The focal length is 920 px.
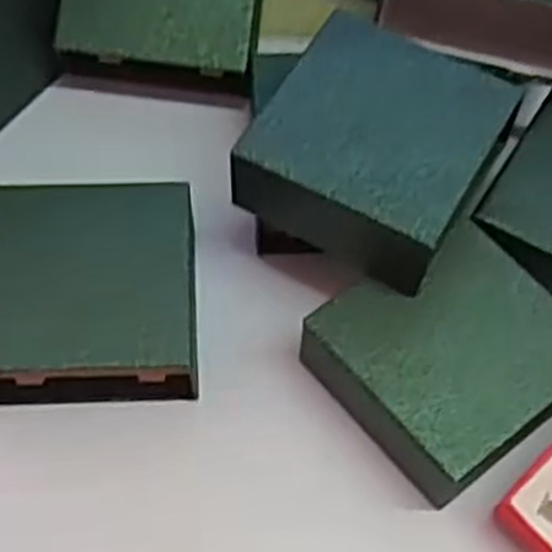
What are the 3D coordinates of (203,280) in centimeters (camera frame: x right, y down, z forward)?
(-3.3, 0.3, 42.7)

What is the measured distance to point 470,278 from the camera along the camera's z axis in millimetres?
388

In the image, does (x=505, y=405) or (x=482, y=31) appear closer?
(x=505, y=405)

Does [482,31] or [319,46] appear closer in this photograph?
[319,46]

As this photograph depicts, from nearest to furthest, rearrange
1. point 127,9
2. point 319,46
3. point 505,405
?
point 505,405
point 319,46
point 127,9

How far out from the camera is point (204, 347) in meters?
0.409

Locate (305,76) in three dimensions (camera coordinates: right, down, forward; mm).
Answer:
(13, -82, 399)

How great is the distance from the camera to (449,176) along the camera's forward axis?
370 millimetres

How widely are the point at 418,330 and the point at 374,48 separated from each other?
0.407 ft

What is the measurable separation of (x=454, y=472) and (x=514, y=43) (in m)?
0.245

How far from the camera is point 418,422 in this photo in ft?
1.166

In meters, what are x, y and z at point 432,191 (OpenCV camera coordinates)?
(0.061, -0.033, 0.366)

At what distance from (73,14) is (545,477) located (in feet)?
0.993

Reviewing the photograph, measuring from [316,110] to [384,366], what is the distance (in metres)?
0.109

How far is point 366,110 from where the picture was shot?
38.9 cm

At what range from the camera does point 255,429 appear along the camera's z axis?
0.392 meters

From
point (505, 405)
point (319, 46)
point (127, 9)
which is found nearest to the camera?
point (505, 405)

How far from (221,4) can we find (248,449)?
8.34 inches

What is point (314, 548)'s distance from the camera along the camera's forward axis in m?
0.366

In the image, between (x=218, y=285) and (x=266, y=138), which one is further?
(x=218, y=285)

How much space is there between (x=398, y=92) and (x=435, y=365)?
0.379ft

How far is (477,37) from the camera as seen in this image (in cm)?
49.3

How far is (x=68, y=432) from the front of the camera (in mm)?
381
